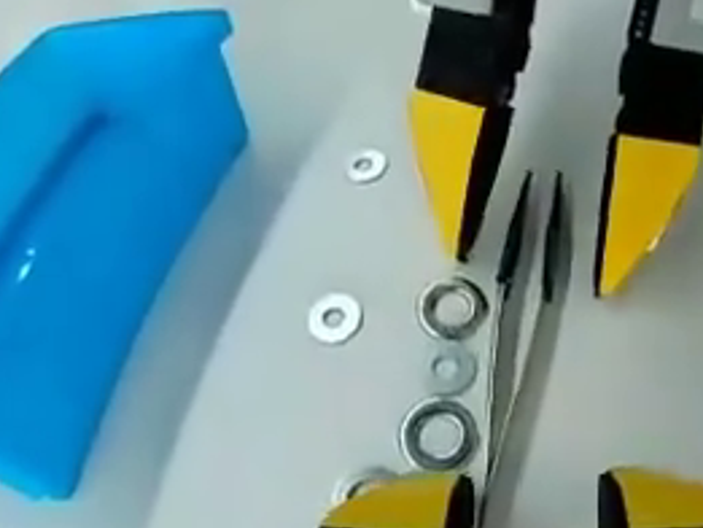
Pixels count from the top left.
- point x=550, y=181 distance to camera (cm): 17
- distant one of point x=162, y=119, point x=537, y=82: point x=537, y=82
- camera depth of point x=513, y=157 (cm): 19
